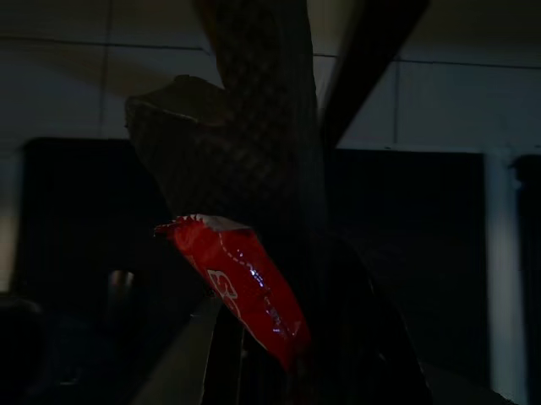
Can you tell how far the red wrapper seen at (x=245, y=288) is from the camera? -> Measured from the camera, the red wrapper seen at (x=245, y=288) is 0.057 m away.
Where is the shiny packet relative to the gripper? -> The shiny packet is held at the end of the gripper, next to its textured finger.
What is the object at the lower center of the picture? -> It is a red wrapper with a crimped end.
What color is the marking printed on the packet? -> White
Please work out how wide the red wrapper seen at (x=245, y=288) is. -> Side to side, the width of the red wrapper seen at (x=245, y=288) is about 0.011 m.
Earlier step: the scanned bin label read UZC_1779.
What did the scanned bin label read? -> UZC_1779
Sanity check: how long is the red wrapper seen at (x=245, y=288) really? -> End to end, the red wrapper seen at (x=245, y=288) spans about 0.032 m.
